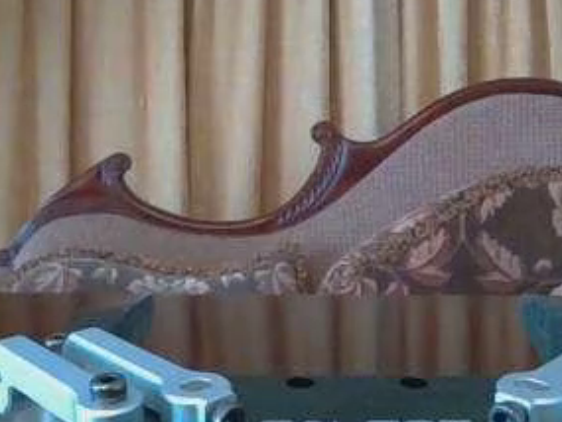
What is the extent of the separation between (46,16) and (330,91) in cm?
100.1

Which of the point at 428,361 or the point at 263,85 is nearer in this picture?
the point at 428,361

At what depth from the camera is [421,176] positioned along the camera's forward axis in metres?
1.97

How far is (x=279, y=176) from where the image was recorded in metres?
2.61

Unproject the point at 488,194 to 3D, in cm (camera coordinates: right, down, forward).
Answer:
(47.5, -4.1, 176.3)

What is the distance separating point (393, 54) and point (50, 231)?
3.988ft

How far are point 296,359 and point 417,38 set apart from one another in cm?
204.0

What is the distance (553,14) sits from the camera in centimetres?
248.0

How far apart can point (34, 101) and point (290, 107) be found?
2.886 feet

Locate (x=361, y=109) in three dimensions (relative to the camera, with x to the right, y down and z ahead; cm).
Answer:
(26.6, -33.5, 250.5)

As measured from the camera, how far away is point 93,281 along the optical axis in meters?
1.84

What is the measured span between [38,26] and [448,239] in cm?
162.4

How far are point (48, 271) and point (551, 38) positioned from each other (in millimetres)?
1730

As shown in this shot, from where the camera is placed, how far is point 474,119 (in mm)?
1976

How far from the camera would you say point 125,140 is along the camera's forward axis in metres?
2.65

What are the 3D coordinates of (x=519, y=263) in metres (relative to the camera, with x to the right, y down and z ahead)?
(0.532, 0.114, 1.724)

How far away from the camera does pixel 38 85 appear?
2.63m

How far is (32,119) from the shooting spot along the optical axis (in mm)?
2649

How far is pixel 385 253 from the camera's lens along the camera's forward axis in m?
1.80
